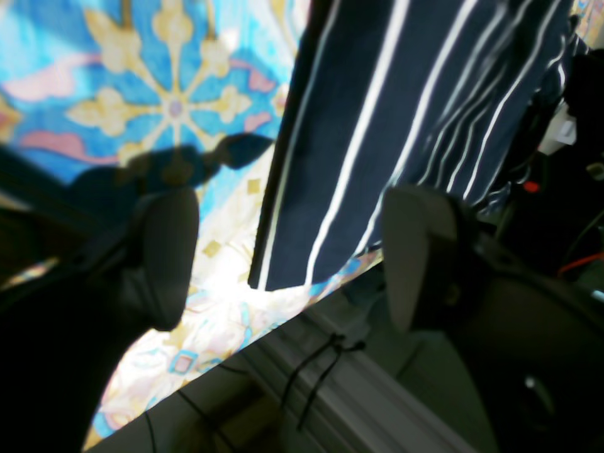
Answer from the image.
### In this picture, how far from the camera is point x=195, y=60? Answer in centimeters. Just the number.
10.7

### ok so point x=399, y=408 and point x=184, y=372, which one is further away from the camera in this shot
point x=399, y=408

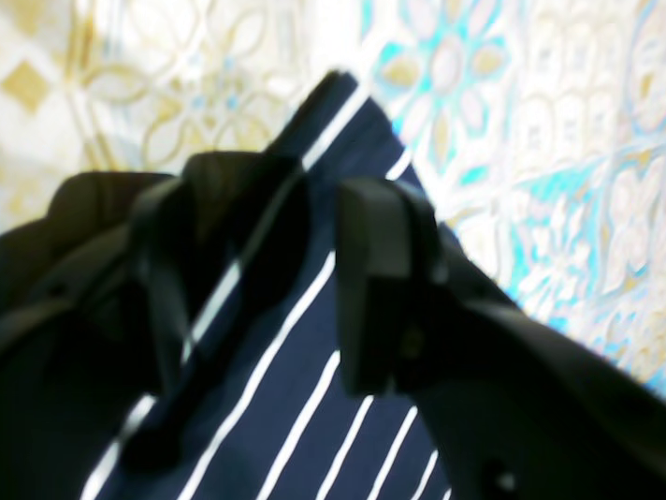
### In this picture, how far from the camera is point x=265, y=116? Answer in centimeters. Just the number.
12.0

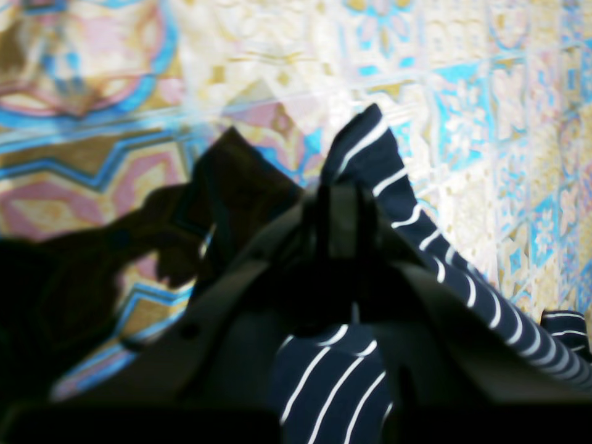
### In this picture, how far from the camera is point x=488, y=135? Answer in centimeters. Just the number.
28.2

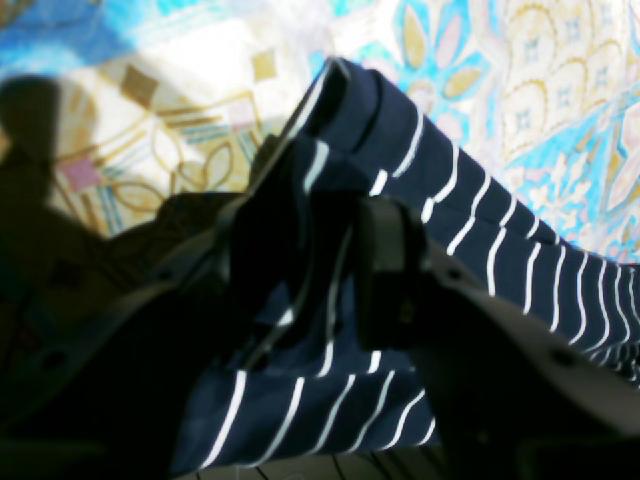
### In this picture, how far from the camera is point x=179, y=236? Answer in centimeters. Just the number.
12.0

